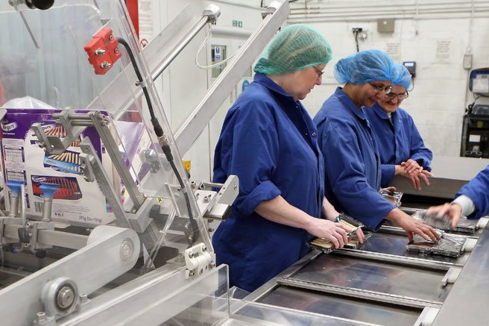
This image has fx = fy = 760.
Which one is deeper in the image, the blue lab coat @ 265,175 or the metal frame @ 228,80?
the blue lab coat
